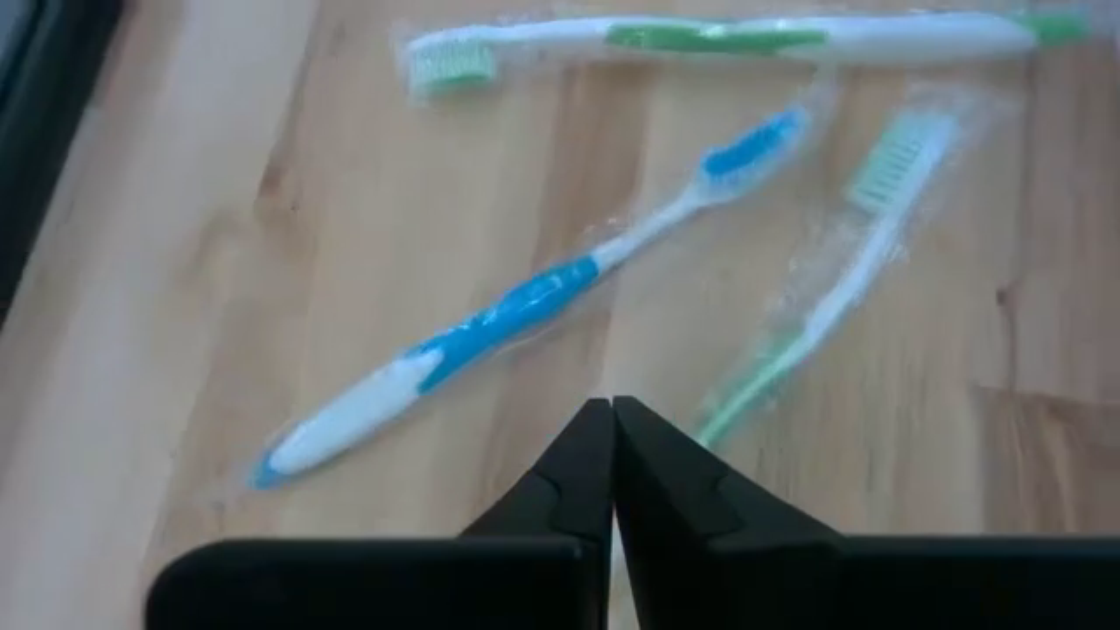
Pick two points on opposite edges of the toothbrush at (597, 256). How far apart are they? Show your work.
True size ≈ 19.9 cm
Edge pixels: (250, 481), (819, 113)
Size in pixels = √((819 - 250)² + (481 - 113)²) = 678 px
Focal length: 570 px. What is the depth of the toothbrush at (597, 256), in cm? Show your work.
Depth = focal length · true size / size in pixels = 570 · 19.9 / 678 = 16.7 cm
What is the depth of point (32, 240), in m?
0.211
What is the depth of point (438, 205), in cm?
18.0
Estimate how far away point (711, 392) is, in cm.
15.0
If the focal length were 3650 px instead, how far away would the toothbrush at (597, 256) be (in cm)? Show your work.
Depth = focal length · true size / size in pixels = 3650 · 19.9 / 678 = 107.1 cm
